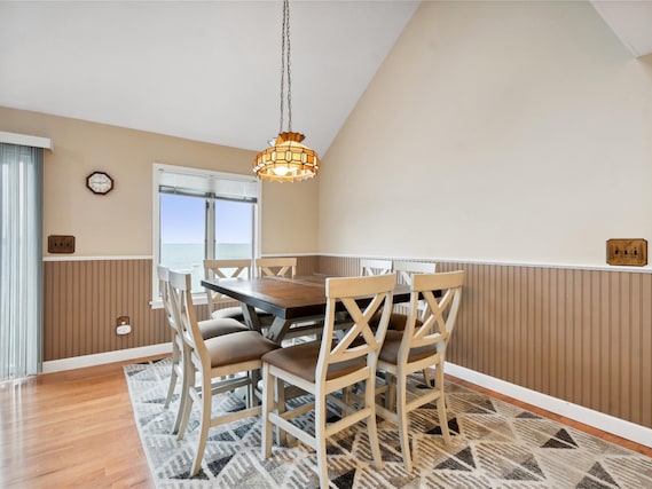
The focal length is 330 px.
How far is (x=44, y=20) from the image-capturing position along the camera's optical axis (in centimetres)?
242

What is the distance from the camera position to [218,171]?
12.9 feet

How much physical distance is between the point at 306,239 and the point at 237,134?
1.64 m

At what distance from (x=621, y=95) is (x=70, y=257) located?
175 inches

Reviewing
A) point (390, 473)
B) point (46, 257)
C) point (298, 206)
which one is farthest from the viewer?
point (298, 206)

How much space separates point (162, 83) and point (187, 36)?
1.73 ft

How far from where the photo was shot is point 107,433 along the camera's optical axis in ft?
6.70

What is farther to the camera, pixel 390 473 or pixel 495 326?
pixel 495 326

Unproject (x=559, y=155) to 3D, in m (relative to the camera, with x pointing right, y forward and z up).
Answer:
(1.63, 2.27, 0.62)

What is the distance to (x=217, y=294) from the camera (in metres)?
3.18

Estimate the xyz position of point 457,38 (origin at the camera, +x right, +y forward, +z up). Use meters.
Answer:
(1.18, 2.91, 1.84)

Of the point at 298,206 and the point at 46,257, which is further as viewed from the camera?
the point at 298,206

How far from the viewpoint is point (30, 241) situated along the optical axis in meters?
2.84

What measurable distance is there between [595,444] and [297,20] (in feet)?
12.7

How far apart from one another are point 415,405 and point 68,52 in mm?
3618

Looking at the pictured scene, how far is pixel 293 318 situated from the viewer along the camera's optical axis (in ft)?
5.57

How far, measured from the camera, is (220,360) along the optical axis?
1778mm

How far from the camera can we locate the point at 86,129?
315cm

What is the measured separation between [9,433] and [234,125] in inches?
125

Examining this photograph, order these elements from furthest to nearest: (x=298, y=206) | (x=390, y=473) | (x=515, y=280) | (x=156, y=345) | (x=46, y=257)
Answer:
(x=298, y=206) → (x=156, y=345) → (x=46, y=257) → (x=515, y=280) → (x=390, y=473)

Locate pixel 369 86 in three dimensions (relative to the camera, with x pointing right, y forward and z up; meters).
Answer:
(0.52, 3.87, 1.87)

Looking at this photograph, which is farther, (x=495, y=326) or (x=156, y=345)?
(x=156, y=345)

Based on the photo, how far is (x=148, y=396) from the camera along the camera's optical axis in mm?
2506
